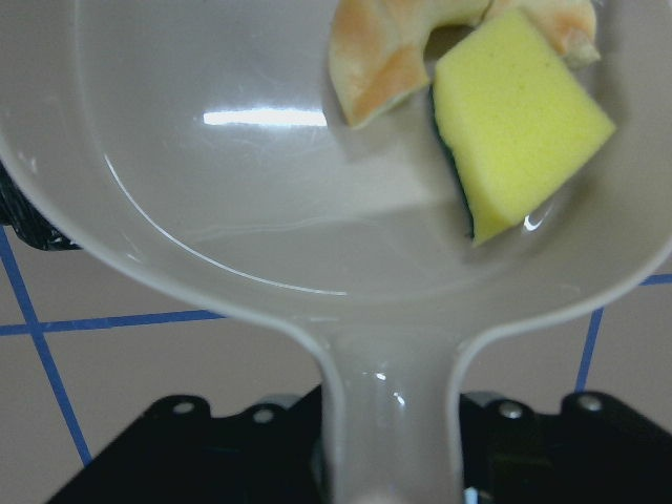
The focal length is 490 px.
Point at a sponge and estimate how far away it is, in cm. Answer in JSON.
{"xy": [519, 123], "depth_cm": 18.1}
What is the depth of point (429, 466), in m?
0.099
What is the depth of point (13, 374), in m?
0.406
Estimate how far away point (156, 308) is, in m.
0.392
